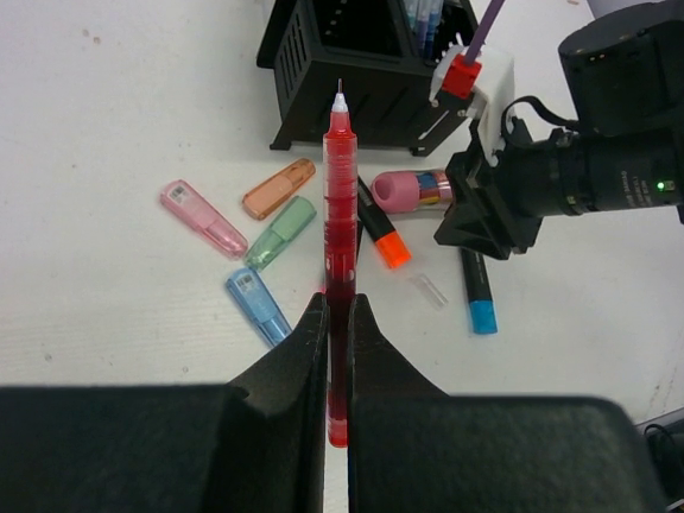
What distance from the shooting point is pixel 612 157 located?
10.99 inches

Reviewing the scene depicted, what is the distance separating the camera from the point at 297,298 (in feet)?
1.372

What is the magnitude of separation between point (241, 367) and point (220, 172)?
0.178 meters

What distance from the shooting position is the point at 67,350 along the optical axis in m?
0.341

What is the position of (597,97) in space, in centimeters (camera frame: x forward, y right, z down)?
(25.9, 14.9, -9.2)

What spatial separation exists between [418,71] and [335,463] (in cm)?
33.4

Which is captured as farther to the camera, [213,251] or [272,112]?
[272,112]

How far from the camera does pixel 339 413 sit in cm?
14.1

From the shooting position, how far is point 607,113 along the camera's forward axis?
26.2cm

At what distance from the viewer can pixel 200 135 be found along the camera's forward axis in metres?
0.436

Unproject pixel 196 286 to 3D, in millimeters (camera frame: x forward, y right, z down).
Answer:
(389, -120, 25)

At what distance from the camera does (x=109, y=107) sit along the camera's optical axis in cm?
41.3

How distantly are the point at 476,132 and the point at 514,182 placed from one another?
0.045 m

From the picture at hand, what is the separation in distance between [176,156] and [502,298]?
0.365m

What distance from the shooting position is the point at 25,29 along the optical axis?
0.409 metres

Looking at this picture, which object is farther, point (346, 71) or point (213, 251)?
point (213, 251)

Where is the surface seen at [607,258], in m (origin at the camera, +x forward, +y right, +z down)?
(0.597, 0.353, 0.002)

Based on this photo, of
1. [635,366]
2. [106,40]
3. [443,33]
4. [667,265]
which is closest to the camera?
[106,40]

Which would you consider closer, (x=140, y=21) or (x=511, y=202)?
(x=511, y=202)

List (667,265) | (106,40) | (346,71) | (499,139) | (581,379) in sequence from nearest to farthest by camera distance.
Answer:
(499,139) → (346,71) → (106,40) → (581,379) → (667,265)

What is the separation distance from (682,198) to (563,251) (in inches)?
12.36

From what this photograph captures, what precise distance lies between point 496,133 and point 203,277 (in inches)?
10.18

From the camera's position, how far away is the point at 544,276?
542 mm
